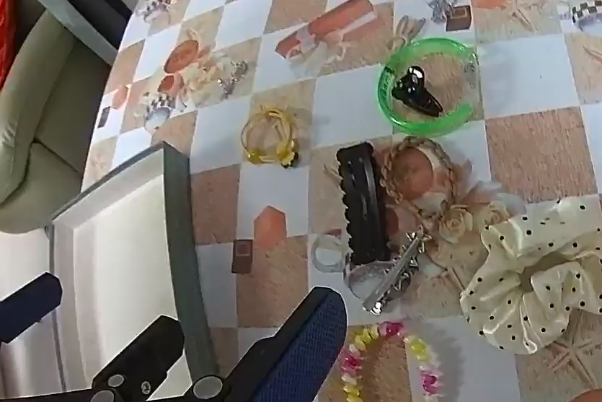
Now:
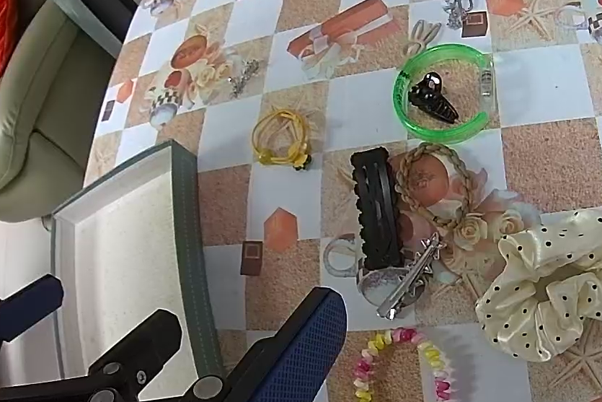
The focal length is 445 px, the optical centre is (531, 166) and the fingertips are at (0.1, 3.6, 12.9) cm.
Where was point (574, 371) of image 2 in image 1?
[562, 363]
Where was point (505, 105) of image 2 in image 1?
[489, 96]
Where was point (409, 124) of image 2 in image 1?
[394, 119]
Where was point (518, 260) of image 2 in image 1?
[501, 249]
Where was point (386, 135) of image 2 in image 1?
[371, 130]
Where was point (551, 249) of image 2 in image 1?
[532, 237]
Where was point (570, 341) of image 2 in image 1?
[556, 333]
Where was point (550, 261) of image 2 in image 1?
[532, 250]
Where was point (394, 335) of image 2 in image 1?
[381, 330]
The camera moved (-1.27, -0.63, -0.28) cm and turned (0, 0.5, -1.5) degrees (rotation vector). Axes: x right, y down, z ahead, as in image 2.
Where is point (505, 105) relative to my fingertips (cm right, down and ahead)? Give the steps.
Same point in image 1: (489, 96)
Lens distortion: small
Without the rotation = (489, 96) rotated by (0, -0.5, 1.5) degrees = (487, 95)
Shift in x = 487 - 505 = -18 px
Pixels from centre = 487 - 531 = -44 px
Depth = (focal length * move right - pixels from centre * move ahead) / shift = (445 * (-1.27) - (-44) * (-0.28)) / (-18) = (-565.15 - 12.32) / (-18) = -577.47 / (-18) = 32.1 cm
Right of the camera = (x - centre x) * depth / focal length = (505 - 531) * 32.1 / 445 = -1.9 cm
Down from the camera = (y - centre y) * depth / focal length = (105 - 166) * 32.1 / 445 = -4.4 cm
From the fingertips = (right, down, depth) - fingertips = (-1.9, -4.4, 32.1) - (0.1, 3.6, 12.9) = (-2.0, -8.0, 19.2) cm
Between the fingers? no
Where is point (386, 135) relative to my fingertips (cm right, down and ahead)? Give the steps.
Same point in image 1: (371, 130)
Lens distortion: too large to triangulate
Depth by eye ~ 30.6 cm
Right of the camera ~ -10.4 cm
Down from the camera ~ -2.2 cm
From the fingertips = (right, down, depth) - fingertips = (-10.4, -2.2, 30.6) - (0.1, 3.6, 12.9) = (-10.5, -5.8, 17.7) cm
Between the fingers? no
